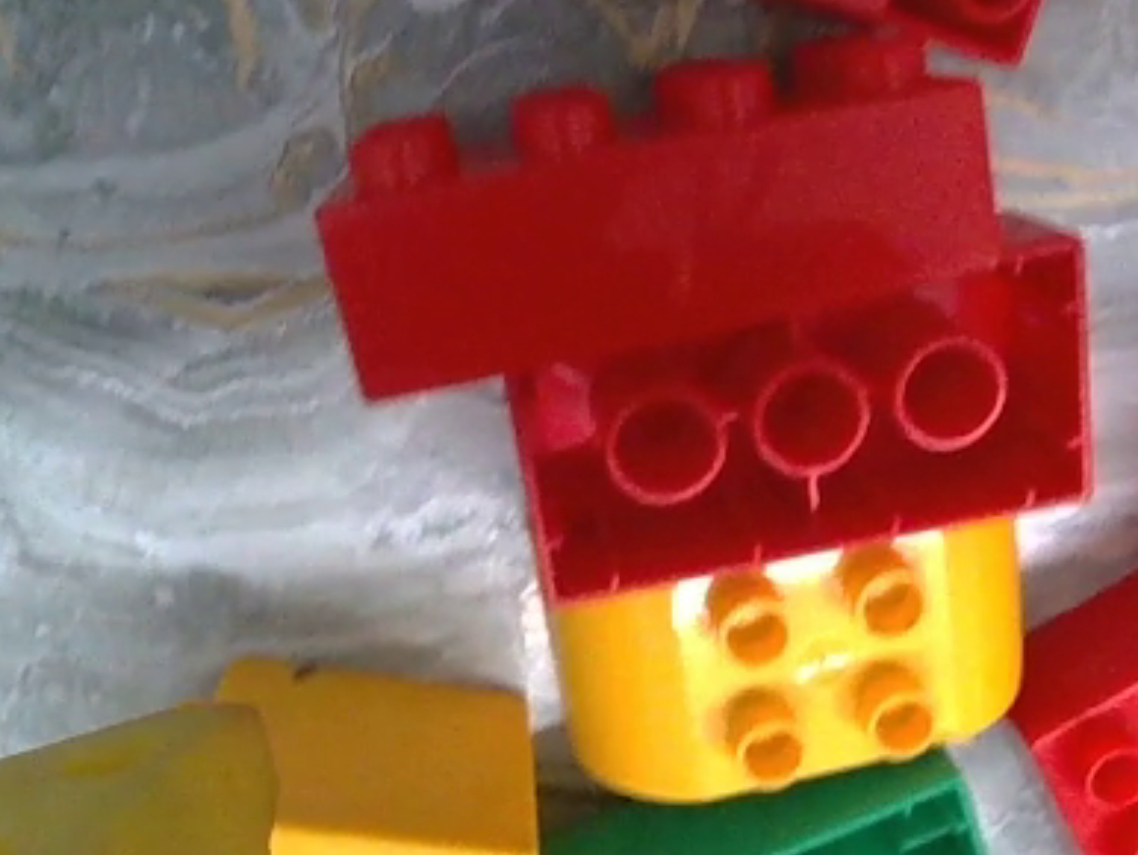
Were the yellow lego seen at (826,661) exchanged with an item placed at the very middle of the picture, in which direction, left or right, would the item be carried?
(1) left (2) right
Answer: (2)
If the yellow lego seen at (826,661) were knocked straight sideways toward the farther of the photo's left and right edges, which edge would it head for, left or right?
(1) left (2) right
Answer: (1)
